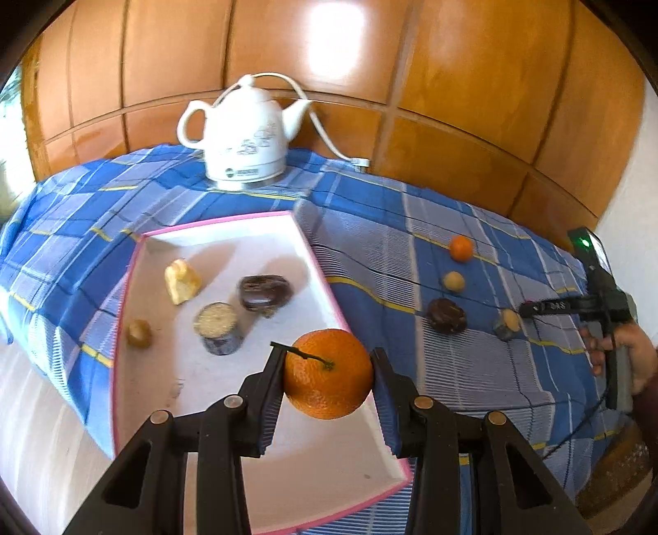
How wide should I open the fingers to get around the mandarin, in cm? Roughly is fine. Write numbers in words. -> four centimetres
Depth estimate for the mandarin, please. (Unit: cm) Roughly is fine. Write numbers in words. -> nine centimetres
